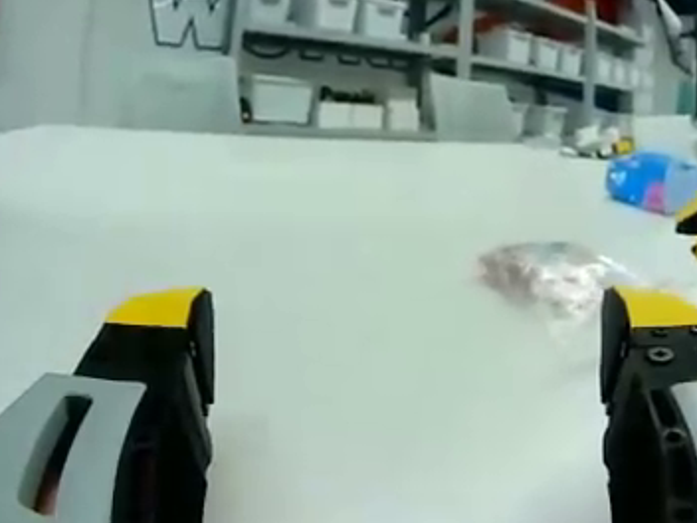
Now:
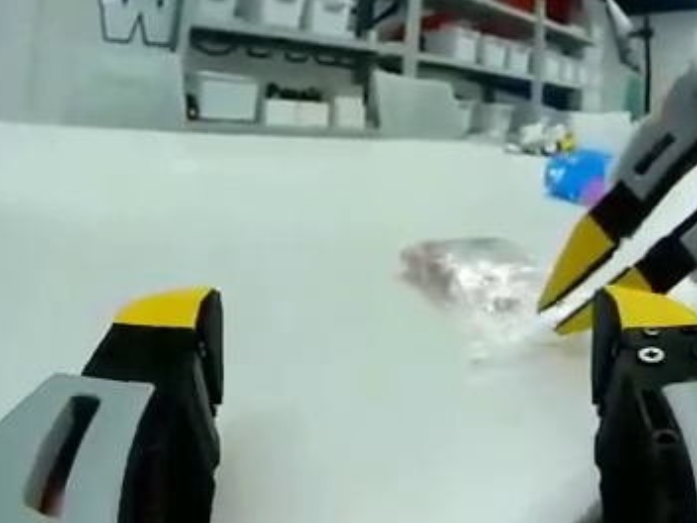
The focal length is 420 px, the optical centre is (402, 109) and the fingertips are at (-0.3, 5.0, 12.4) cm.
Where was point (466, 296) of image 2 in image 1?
[548, 298]
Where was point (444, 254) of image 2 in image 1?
[524, 257]
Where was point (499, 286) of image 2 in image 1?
[579, 288]
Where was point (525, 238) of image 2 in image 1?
[595, 242]
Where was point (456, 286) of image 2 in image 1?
[538, 288]
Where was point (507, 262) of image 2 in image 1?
[584, 265]
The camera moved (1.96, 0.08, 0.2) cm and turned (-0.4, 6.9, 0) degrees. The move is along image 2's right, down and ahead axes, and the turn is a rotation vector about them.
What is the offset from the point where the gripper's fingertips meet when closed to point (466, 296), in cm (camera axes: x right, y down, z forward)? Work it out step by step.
Same point in image 1: (548, 298)
Lens distortion: too large to triangulate
Depth by eye ≈ 21.4 cm
Right of the camera ≈ 3.5 cm
Down from the camera ≈ 10.3 cm
From the fingertips = (right, down, depth) - fingertips = (3.5, 10.3, 21.4) - (-0.3, 5.0, 12.4) = (3.8, 5.3, 9.0) cm
Would the fingertips close on that exact spot? no
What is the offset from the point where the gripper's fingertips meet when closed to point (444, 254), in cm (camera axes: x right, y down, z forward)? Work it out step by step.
Same point in image 1: (524, 257)
Lens distortion: too large to triangulate
Depth by eye ≈ 24.7 cm
Right of the camera ≈ 2.6 cm
Down from the camera ≈ 8.9 cm
From the fingertips = (right, down, depth) - fingertips = (2.6, 8.9, 24.7) - (-0.3, 5.0, 12.4) = (2.9, 3.9, 12.3) cm
Would the fingertips close on that exact spot? no
